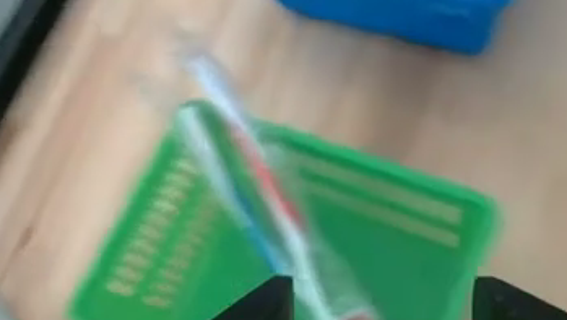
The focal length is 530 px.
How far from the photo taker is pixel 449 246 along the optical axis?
0.721 ft

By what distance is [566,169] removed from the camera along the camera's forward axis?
0.234 meters

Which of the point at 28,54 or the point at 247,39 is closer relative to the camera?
the point at 247,39

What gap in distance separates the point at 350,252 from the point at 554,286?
0.307ft

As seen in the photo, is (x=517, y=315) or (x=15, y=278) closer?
(x=517, y=315)

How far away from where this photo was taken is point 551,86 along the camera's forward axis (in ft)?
0.832

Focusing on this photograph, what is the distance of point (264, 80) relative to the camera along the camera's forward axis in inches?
12.41

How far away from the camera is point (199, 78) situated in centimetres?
23.6

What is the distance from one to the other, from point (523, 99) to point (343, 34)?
10.9cm

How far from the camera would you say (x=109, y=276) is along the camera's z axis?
235 mm

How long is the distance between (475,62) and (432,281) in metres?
0.120

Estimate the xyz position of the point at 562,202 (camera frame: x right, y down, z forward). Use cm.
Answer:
(12.8, 1.9, 22.9)

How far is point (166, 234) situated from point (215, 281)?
0.121 ft

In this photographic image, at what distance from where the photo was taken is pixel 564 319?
0.250ft

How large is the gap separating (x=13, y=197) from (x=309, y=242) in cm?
22.2

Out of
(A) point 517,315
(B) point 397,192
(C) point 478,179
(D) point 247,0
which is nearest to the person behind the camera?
(A) point 517,315

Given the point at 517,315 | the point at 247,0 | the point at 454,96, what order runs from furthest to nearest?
the point at 247,0 → the point at 454,96 → the point at 517,315

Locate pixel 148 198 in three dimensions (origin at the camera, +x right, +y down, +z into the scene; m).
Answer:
(-0.060, 0.018, 0.242)

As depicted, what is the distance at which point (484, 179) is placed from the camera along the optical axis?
0.246m

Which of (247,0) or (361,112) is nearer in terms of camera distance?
(361,112)

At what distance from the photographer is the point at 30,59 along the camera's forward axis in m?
0.386

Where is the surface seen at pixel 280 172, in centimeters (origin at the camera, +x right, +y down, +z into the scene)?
(-0.1, 0.6, 21.8)

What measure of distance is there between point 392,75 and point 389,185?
0.323 ft
